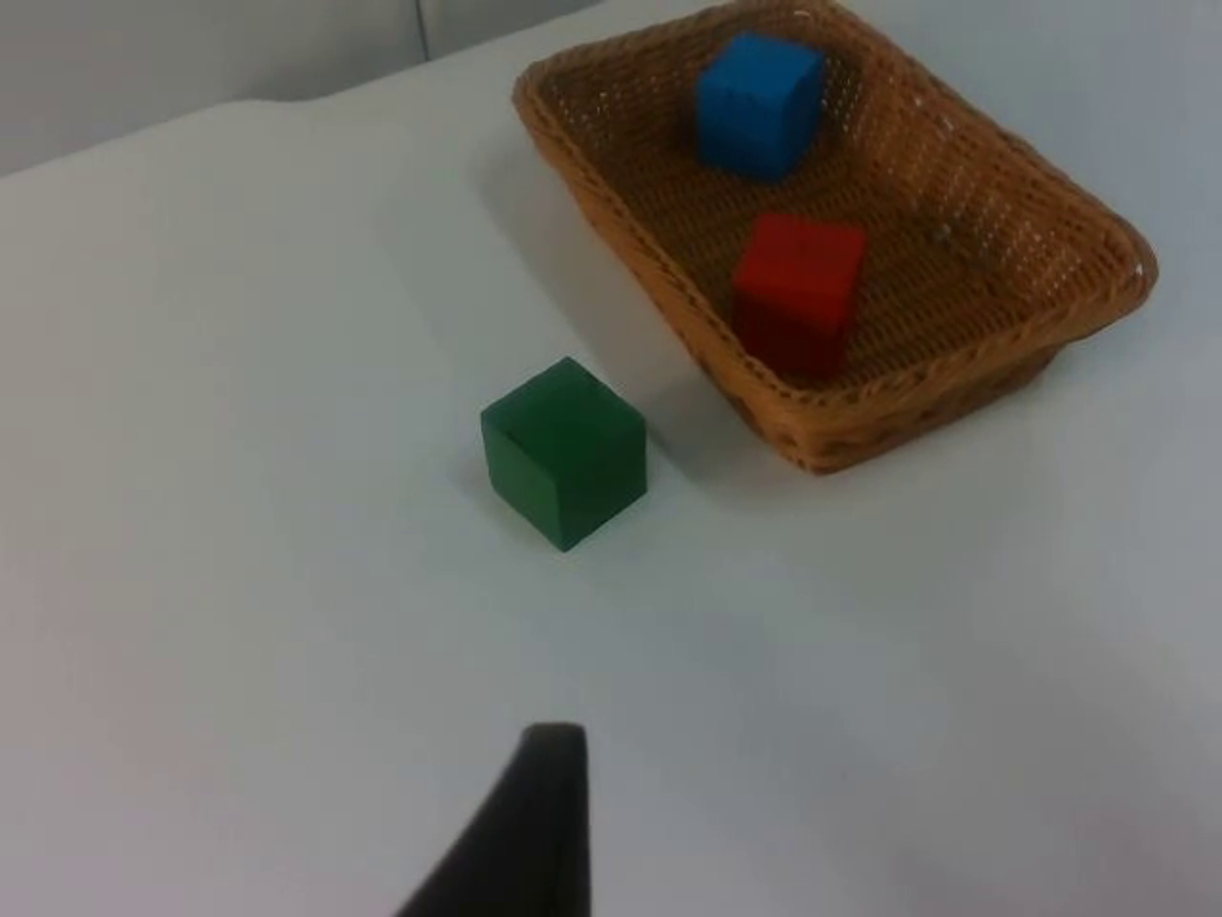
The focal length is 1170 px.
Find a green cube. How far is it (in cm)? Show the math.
Pixel: (562, 438)
Edges: (520, 388), (614, 514)
Size in the image = √((614 − 520)² + (514 − 388)²) = 157 px
Physical size ≈ 6.6 cm
Depth = focal length × physical size ÷ size in the image = 1170 × 6.6 ÷ 157 = 49.2 cm
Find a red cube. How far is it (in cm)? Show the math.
Pixel: (799, 272)
Edges: (733, 283), (853, 305)
Size in the image = √((853 − 733)² + (305 − 283)²) = 122 px
Physical size ≈ 5.2 cm
Depth = focal length × physical size ÷ size in the image = 1170 × 5.2 ÷ 122 = 49.9 cm
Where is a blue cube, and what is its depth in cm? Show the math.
Pixel: (760, 90)
Edges: (741, 172), (775, 39)
Size in the image = √((775 − 741)² + (172 − 39)²) = 137 px
Physical size ≈ 7.0 cm
Depth = focal length × physical size ÷ size in the image = 1170 × 7.0 ÷ 137 = 59.8 cm
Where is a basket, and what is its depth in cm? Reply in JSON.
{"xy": [999, 262], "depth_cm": 57.1}
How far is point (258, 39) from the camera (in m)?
0.703
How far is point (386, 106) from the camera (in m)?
0.713
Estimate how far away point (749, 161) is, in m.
0.630
